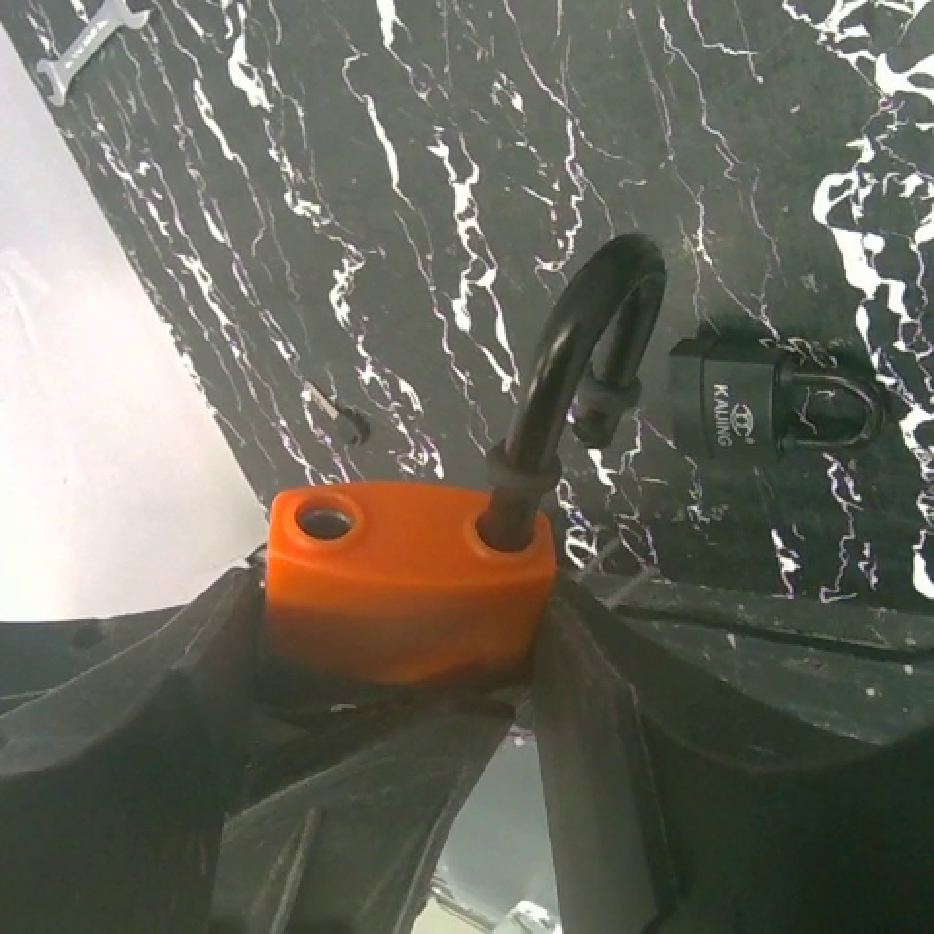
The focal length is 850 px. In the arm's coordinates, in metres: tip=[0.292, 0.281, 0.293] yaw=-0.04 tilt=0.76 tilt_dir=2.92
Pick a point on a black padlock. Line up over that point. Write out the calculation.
Black padlock: pixel (738, 423)
Spot straight below the gripper: (907, 139)
Error right in the picture ~ -0.017 m
Error up in the picture ~ -0.126 m
Picture right, in the arm's axes = (cos(yaw), sin(yaw)) = (cos(-0.04), sin(-0.04)) = (0.999, -0.040)
Picture up, in the arm's axes = (-sin(yaw), cos(yaw)) = (0.040, 0.999)
Move = error right * picture right + error up * picture up = -0.017 * (0.999, -0.040) + (-0.126) * (0.040, 0.999) = (-0.022, -0.125) m
New position = tip + move = (0.292, 0.281) + (-0.022, -0.125) = (0.270, 0.156) m
Distance to move = sqrt((-0.022)**2 + (-0.125)**2) = 0.127 m
Lined up to begin with (within 0.02 m)? 0.127 >= 0.02, so no
